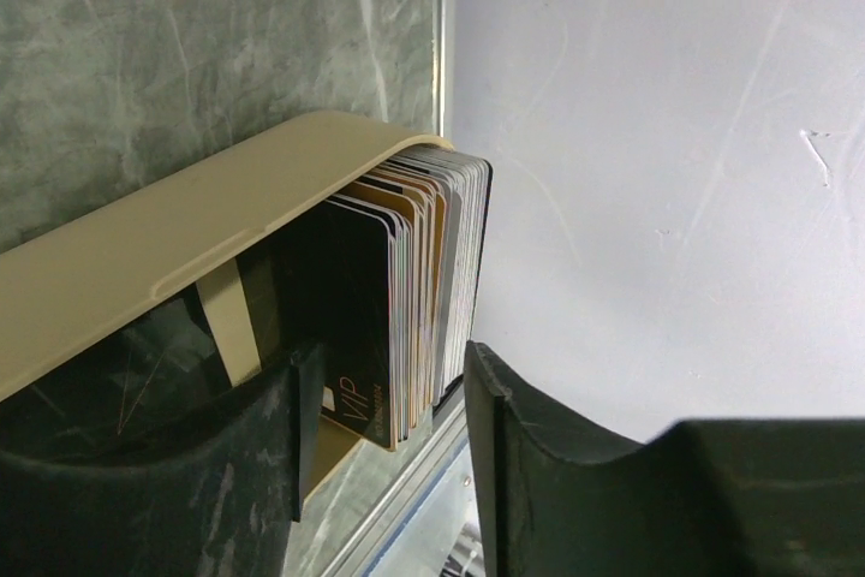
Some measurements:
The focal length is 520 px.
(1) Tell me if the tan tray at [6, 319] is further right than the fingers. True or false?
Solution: False.
